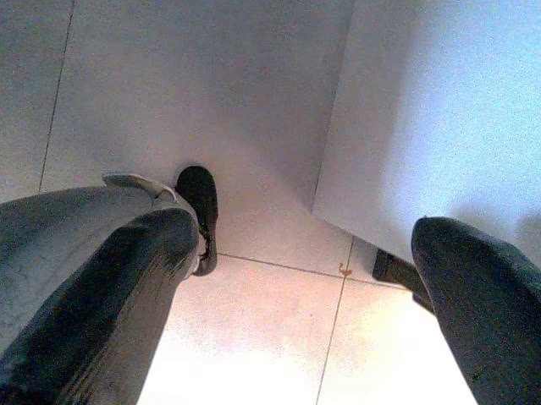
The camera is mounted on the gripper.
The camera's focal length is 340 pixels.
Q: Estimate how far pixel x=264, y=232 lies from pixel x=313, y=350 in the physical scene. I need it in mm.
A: The actual distance between pixel x=313, y=350 and pixel x=264, y=232 is close to 254 millimetres.
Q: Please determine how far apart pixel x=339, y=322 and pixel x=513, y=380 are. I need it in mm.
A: As the crow flies, pixel x=339, y=322 to pixel x=513, y=380 is 635 millimetres.
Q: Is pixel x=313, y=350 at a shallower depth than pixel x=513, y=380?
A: no
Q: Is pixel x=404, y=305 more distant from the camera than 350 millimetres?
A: yes
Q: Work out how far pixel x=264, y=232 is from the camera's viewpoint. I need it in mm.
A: The camera depth at pixel x=264, y=232 is 648 millimetres.
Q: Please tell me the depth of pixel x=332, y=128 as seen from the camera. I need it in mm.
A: The distance from the camera to pixel x=332, y=128 comes out to 597 millimetres.
